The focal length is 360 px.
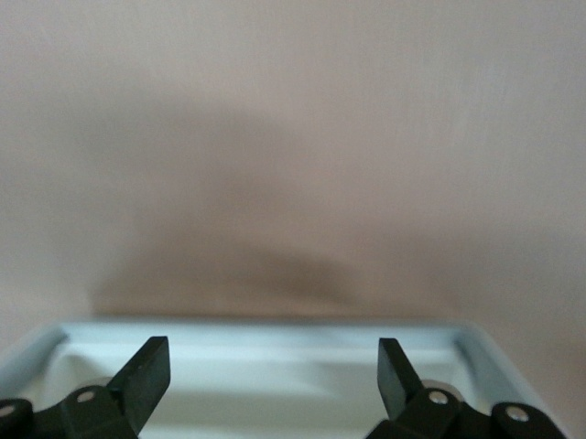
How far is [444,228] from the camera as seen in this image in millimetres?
210

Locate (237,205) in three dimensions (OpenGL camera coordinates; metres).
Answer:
(-0.036, 0.011, -0.217)

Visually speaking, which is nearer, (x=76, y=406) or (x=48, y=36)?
(x=76, y=406)

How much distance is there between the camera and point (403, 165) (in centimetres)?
20.2

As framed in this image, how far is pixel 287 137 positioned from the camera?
0.664 feet

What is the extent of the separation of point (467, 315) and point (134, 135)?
234 millimetres

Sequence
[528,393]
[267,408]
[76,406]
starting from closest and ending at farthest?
[76,406] < [528,393] < [267,408]

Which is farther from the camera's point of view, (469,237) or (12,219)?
(12,219)

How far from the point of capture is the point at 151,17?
189mm

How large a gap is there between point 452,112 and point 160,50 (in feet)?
0.536

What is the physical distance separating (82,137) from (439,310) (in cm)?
24.6

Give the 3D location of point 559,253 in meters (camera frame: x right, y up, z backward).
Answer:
(0.157, -0.018, -0.209)

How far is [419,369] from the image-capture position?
0.694 feet

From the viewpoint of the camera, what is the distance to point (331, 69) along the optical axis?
19.0 cm

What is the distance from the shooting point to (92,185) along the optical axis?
0.725 feet

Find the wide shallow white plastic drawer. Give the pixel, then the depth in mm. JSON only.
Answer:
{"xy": [274, 365], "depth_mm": 219}

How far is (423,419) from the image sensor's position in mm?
93

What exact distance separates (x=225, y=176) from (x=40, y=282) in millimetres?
156
